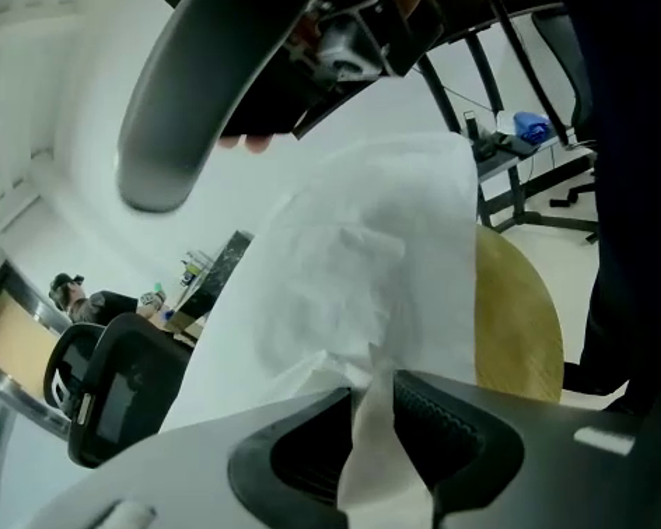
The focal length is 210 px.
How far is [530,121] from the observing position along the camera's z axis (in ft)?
1.39

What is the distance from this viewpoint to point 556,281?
601 mm

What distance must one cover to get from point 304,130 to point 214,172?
84.8 centimetres

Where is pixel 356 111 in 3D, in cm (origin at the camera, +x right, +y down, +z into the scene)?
(9.7, -72.5, 87.7)

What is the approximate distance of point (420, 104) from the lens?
2.618 ft

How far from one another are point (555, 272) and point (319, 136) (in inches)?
51.20

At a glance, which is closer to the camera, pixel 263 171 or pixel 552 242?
pixel 552 242

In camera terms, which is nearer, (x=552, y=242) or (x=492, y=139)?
(x=492, y=139)

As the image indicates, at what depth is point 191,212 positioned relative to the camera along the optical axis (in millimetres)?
1373

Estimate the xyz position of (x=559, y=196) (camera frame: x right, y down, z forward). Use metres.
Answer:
(1.301, -0.427, 0.771)

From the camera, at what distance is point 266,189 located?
1216 mm

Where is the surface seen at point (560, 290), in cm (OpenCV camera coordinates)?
(95.7, 10.2, 57.0)

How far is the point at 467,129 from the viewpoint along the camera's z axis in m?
0.55

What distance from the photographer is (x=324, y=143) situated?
100.5 centimetres

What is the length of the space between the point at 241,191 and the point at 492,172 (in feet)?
4.15

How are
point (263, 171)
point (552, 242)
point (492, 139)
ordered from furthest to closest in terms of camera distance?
point (263, 171), point (552, 242), point (492, 139)

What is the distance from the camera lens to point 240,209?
1.32m

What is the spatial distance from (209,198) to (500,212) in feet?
6.00

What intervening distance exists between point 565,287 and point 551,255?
0.635ft

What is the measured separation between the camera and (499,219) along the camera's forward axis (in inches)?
38.95

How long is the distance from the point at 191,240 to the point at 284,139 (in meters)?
1.09

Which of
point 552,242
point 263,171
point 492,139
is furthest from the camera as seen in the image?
point 263,171
